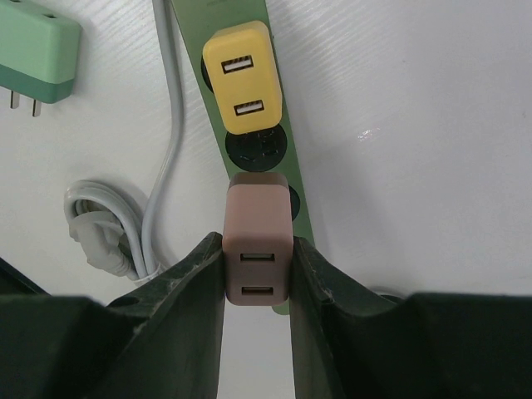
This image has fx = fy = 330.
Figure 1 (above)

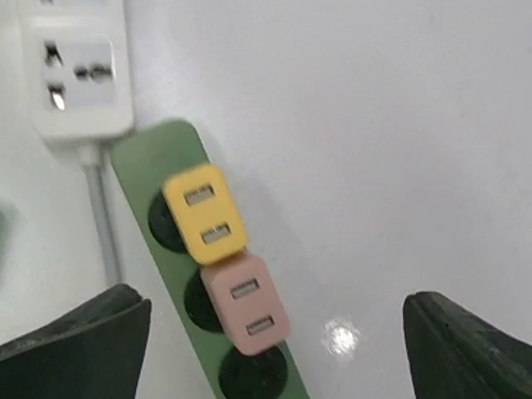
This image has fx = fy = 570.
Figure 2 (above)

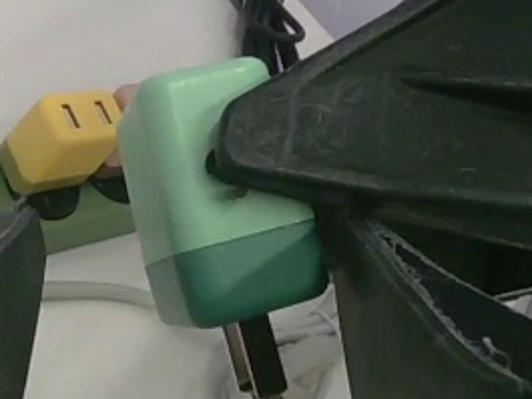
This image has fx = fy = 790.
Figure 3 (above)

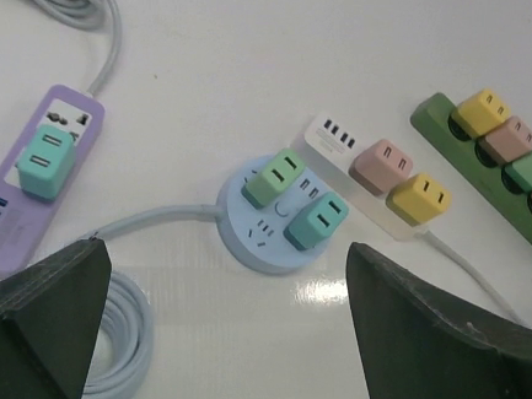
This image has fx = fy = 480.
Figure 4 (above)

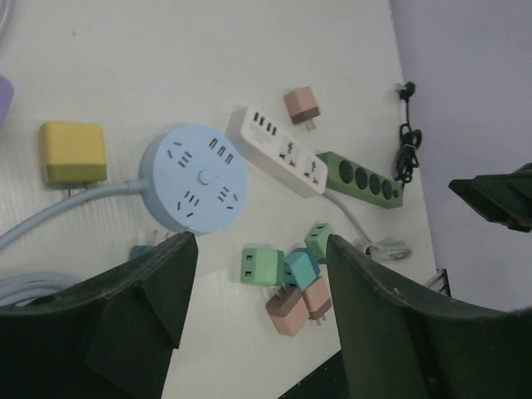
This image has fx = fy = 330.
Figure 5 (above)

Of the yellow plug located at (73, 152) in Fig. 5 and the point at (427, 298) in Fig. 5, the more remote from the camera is the yellow plug located at (73, 152) in Fig. 5.
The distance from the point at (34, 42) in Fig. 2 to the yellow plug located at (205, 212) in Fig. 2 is 11.9 centimetres.
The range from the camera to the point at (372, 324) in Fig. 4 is 11.9 centimetres.
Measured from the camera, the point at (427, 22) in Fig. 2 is 34.7 centimetres away.
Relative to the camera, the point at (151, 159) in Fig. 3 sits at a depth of 13.7 centimetres.
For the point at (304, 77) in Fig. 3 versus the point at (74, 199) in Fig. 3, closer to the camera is the point at (304, 77) in Fig. 3.
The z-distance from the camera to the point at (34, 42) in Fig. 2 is 27.3 centimetres.
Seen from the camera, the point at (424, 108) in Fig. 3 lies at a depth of 13.8 centimetres.
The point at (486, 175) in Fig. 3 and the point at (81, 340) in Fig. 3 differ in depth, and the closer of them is the point at (486, 175) in Fig. 3.
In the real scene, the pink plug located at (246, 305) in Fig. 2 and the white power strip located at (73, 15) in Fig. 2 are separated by 16.0 centimetres, point to point.
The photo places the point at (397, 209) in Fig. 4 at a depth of 47.4 centimetres.
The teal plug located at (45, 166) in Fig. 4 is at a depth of 31.5 centimetres.
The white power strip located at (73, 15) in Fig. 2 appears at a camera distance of 27.7 centimetres.
